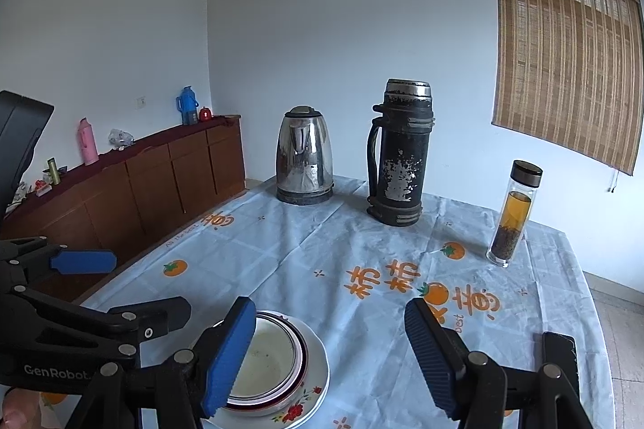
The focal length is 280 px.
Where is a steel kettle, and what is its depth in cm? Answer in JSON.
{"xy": [304, 160], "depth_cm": 68.4}
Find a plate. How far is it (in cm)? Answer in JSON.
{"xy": [269, 426], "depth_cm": 22.8}
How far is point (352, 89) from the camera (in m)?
1.792
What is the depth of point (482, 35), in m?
1.186
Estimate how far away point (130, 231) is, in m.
1.713
